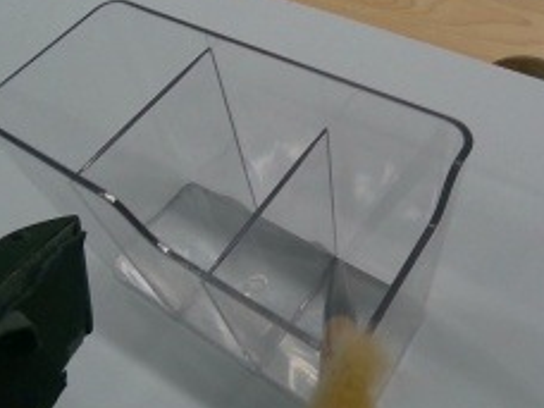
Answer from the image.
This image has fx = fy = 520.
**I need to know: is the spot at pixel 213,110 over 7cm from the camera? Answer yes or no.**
Yes.

